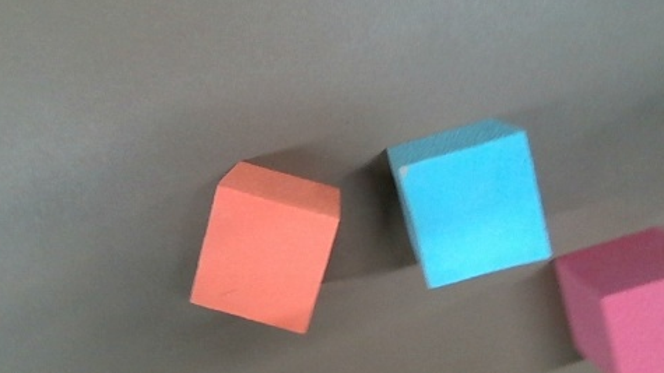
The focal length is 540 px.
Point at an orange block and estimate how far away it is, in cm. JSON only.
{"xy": [269, 247], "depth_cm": 25.4}
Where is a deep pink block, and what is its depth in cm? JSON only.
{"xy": [654, 310], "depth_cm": 25.2}
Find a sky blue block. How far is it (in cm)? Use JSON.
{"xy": [473, 203], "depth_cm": 24.6}
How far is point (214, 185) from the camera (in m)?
0.309
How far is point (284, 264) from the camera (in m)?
0.256
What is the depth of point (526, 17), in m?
0.280
